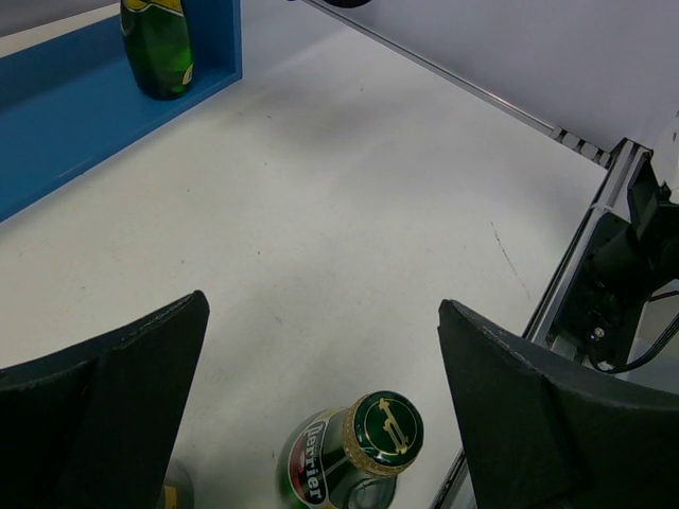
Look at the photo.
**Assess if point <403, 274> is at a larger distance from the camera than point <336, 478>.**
Yes.

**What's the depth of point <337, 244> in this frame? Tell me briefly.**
417 mm.

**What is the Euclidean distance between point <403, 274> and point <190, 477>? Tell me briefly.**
About 249 mm, straight-line.

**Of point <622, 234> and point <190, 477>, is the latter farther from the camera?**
No.

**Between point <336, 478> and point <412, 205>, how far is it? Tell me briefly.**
roughly 337 mm

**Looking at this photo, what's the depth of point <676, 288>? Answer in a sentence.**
It's about 410 mm away.

